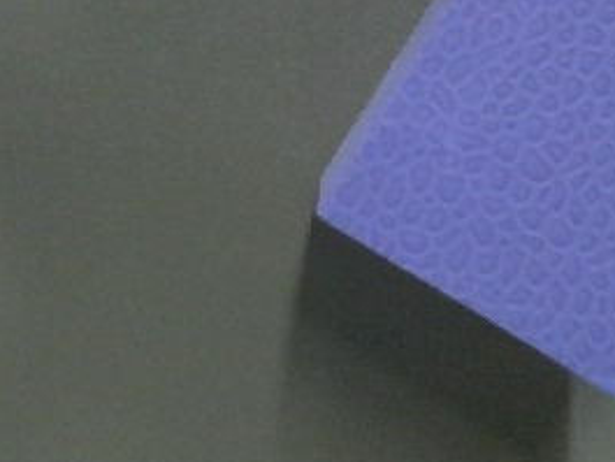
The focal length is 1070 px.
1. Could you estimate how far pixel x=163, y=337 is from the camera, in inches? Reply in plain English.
Along the camera's viewing axis, pixel x=163, y=337 is 8.8 inches out.
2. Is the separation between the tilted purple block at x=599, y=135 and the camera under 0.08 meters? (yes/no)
No.
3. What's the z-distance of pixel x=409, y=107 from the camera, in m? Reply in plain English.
Pixel x=409, y=107 lies at roughly 0.156 meters from the camera.
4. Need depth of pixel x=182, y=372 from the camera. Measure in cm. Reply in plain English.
The camera is separated from pixel x=182, y=372 by 22.5 centimeters.
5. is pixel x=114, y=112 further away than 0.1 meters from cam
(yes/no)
Yes.
